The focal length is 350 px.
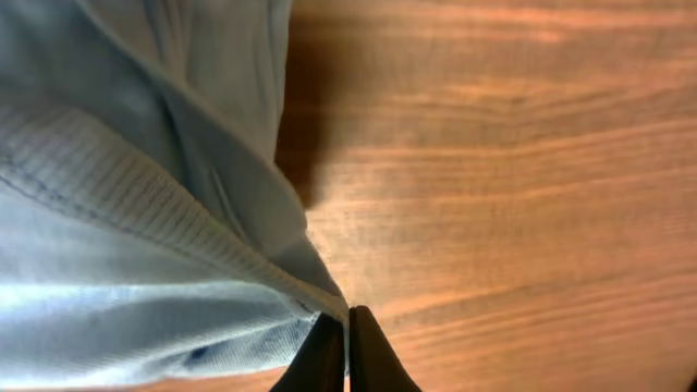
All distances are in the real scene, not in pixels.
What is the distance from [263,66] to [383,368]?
94 millimetres

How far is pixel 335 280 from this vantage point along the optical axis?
0.512 feet

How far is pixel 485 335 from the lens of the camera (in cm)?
18.6

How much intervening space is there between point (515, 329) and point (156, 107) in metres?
0.195

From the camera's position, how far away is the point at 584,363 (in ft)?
0.680

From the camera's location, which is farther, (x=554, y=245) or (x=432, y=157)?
(x=554, y=245)

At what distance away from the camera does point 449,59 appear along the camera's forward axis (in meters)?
0.118

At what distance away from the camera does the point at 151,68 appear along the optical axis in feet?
0.356

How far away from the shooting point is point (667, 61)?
12.7 cm

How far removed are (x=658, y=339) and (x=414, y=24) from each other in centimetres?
23.2

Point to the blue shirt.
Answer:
[132, 250]

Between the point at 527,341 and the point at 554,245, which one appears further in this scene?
the point at 527,341

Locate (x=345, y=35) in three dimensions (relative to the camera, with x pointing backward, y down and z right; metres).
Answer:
(-0.111, -0.050, 0.000)

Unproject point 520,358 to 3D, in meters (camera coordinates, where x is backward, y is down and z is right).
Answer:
(-0.199, 0.093, 0.099)

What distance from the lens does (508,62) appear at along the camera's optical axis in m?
0.120

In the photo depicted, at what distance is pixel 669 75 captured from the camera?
0.129 meters

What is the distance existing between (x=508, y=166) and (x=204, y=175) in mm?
115

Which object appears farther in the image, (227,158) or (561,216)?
(561,216)
